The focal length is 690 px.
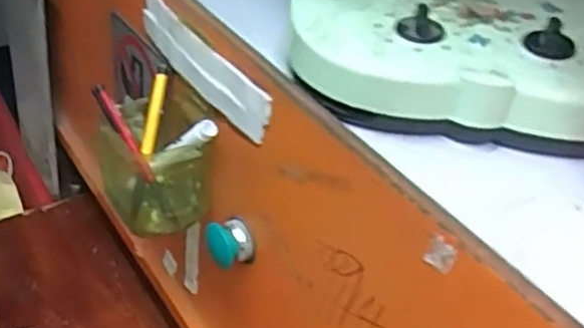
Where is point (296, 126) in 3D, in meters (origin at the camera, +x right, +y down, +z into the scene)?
(0.001, -0.024, 0.458)

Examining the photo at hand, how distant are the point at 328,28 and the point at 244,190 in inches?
6.14

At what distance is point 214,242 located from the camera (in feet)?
1.80

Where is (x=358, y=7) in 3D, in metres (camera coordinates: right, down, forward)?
(0.040, -0.101, 0.475)

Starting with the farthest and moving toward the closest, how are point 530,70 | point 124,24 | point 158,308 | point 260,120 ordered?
point 158,308 > point 124,24 > point 260,120 > point 530,70

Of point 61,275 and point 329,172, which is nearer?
point 329,172

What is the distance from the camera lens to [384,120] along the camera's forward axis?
17.41 inches

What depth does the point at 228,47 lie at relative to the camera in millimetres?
512

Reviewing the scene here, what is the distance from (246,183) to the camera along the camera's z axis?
549 millimetres

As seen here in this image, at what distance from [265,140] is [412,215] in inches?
5.60

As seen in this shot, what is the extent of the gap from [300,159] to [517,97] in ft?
0.42

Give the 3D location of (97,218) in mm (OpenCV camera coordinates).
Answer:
(-255, 71, 882)

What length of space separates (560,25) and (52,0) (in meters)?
0.58

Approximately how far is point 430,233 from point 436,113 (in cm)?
8.7

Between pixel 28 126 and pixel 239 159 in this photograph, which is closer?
pixel 239 159

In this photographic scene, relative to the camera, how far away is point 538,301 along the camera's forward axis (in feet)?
1.10

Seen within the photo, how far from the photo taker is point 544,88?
1.392 ft

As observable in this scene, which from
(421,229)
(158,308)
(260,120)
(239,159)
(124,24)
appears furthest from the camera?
(158,308)

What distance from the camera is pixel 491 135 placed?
0.44 meters

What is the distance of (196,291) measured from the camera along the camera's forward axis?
2.219ft

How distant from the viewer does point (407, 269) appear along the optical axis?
39.8cm

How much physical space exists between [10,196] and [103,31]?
1.065 ft

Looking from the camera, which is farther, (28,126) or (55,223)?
(28,126)
